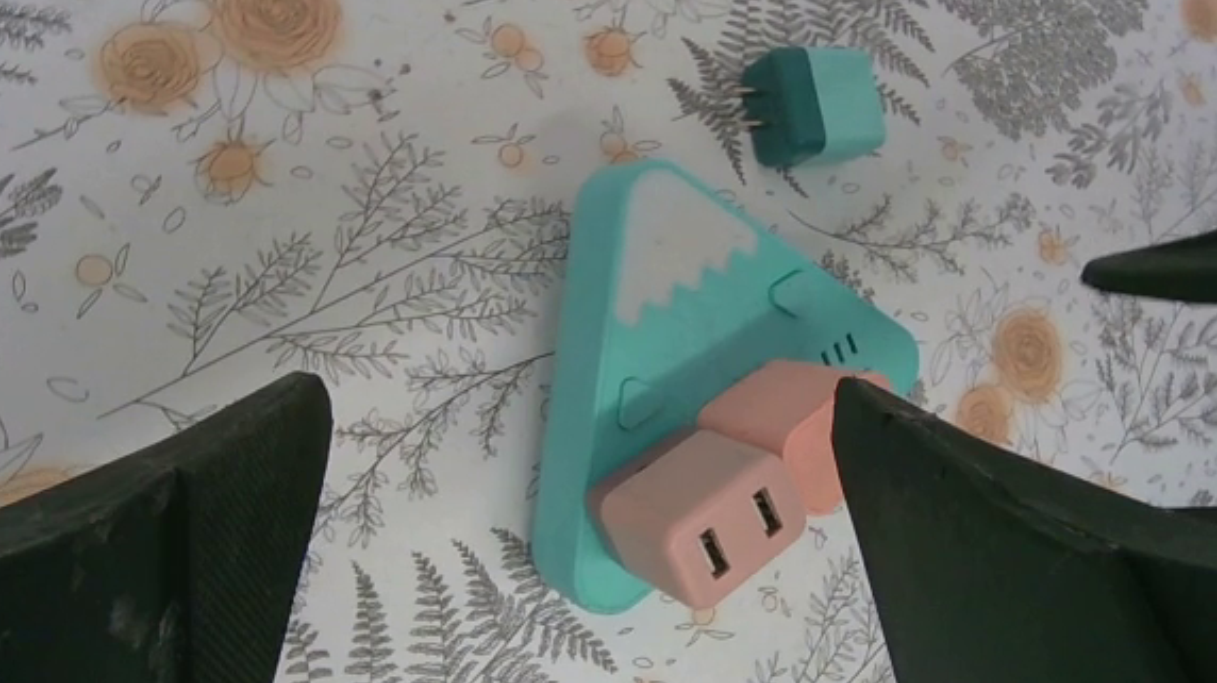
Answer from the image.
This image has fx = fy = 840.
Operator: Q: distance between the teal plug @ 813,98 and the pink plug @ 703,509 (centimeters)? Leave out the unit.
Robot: 17
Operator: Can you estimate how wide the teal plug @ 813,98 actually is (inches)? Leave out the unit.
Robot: 2
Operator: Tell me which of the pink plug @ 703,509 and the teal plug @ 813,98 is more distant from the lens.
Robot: teal plug
